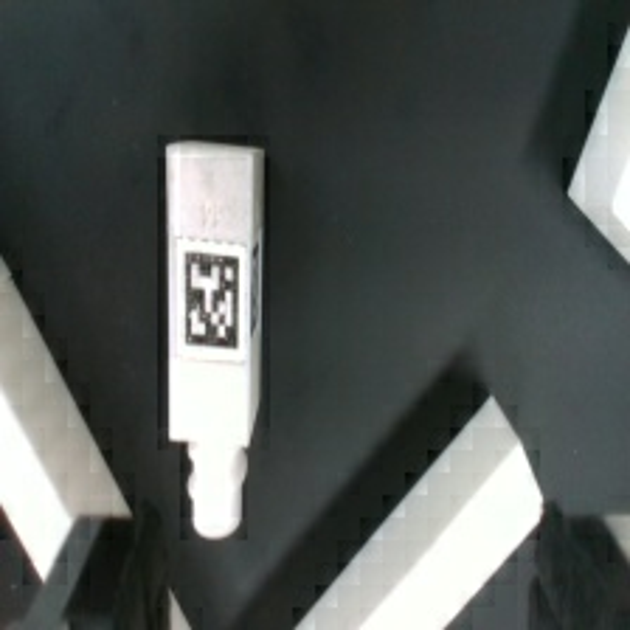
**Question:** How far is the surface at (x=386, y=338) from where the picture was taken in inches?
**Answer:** Depth: 7.7 in.

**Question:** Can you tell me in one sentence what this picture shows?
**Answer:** A white piece with square printed codes on its sides and a narrow knobbly tip lies on a dark surface, with other white blocky pieces partly in view around it.

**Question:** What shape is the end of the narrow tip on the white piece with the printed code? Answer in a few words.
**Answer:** Rounded, like a knob

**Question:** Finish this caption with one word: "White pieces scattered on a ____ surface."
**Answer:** Dark

